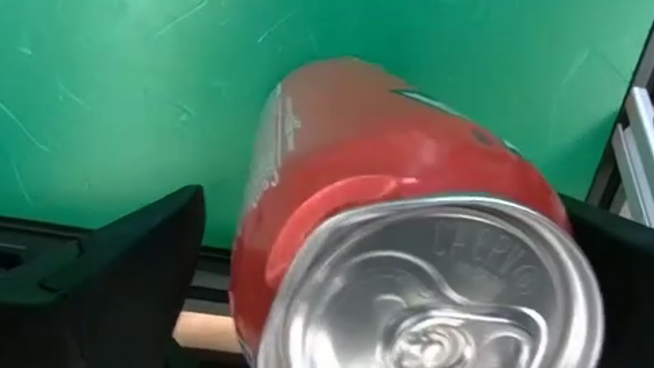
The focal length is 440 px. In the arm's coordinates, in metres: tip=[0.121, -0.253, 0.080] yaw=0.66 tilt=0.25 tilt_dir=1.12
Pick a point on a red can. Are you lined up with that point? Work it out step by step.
Red can: pixel (386, 179)
Where the gripper would land: (362, 205)
Error right in the picture ≈ -0.011 m (as if seen from straight overhead; perspective puts the point's pixel right of the landing spot)
Error up in the picture ≈ 0.023 m
Picture right, in the arm's axes = (cos(yaw), sin(yaw)) = (cos(0.66), sin(0.66)) = (0.790, 0.613)
Picture up, in the arm's axes = (-sin(yaw), cos(yaw)) = (-0.613, 0.790)
Move = error right × picture right + error up × picture up = -0.011 × (0.790, 0.613) + 0.023 × (-0.613, 0.790) = (-0.023, 0.011) m
Goal = tip + move = (0.121, -0.253) + (-0.023, 0.011) = (0.098, -0.242) m
Distance to move = √((-0.023)² + 0.011²) = 0.025 m
Lined up (within 0.02 m)? 0.025 ≥ 0.02, so no
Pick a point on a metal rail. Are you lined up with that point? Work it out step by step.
Metal rail: pixel (651, 151)
Where the gripper would land: (362, 205)
Error right in the picture ≈ 0.128 m
Error up in the picture ≈ -0.005 m (as if seen from straight overhead; perspective puts the point's pixel above the landing spot)
Picture right, in the arm's axes = (cos(yaw), sin(yaw)) = (cos(0.66), sin(0.66)) = (0.790, 0.613)
Picture up, in the arm's axes = (-sin(yaw), cos(yaw)) = (-0.613, 0.790)
Move = error right × picture right + error up × picture up = 0.128 × (0.790, 0.613) + (-0.005) × (-0.613, 0.790) = (0.104, 0.075) m
Goal = tip + move = (0.121, -0.253) + (0.104, 0.075) = (0.225, -0.178) m
Distance to move = √(0.104² + 0.075²) = 0.128 m
Lined up (within 0.02 m)? 0.128 ≥ 0.02, so no
